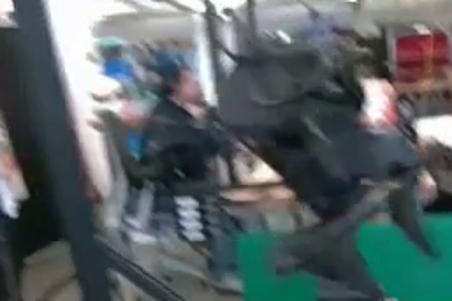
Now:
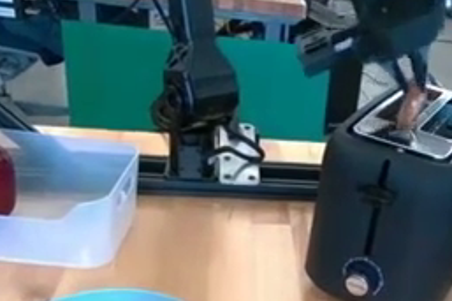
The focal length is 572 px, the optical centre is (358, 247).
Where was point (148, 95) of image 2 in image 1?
[311, 286]
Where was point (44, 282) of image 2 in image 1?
out of view
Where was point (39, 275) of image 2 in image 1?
out of view
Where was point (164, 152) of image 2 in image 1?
out of view
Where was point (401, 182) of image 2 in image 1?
out of view
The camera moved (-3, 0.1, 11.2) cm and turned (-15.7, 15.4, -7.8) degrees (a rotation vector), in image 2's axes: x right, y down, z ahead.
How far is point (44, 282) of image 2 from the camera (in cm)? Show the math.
In image 1: out of view, so can't triangulate
Depth by eye ≈ 55.7 cm
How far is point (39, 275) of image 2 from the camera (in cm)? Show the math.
In image 1: out of view, so can't triangulate
Depth by eye ≈ 56.6 cm
